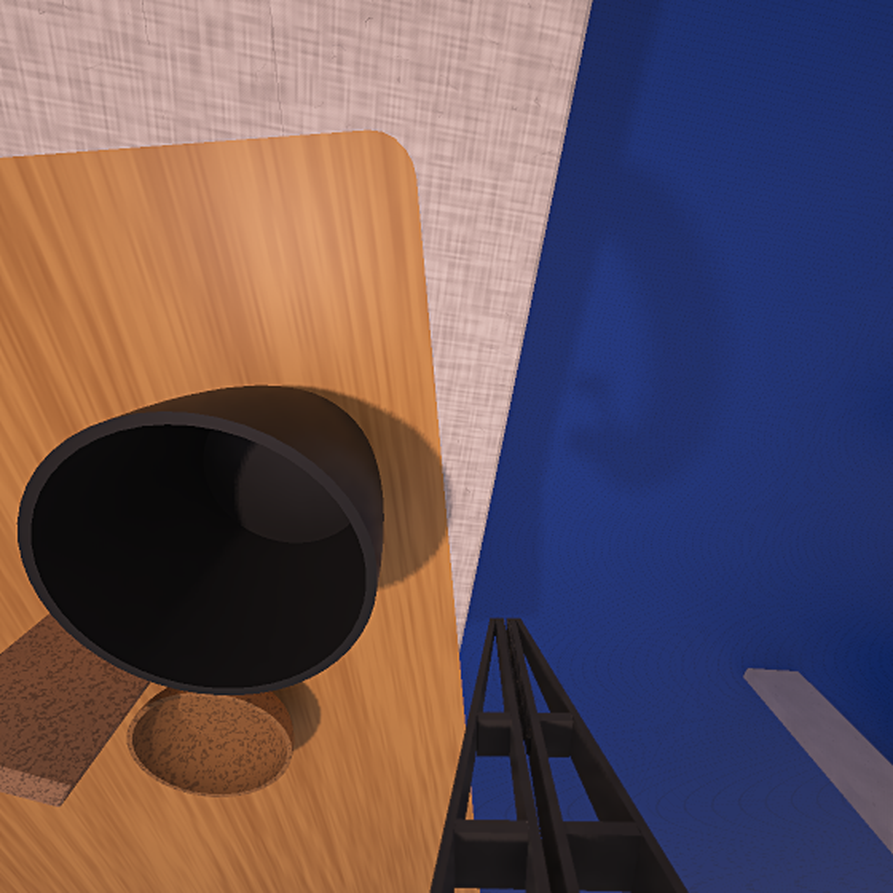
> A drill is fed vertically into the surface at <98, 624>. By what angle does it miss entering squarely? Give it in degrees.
89
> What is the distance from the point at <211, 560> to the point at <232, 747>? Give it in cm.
16.3
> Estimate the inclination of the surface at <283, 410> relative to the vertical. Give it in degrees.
3
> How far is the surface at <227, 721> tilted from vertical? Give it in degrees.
90
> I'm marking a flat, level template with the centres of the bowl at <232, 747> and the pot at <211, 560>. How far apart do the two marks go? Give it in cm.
17.1
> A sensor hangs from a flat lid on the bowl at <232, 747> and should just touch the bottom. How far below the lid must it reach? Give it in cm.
2.1
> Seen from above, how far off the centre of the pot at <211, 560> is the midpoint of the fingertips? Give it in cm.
9.0
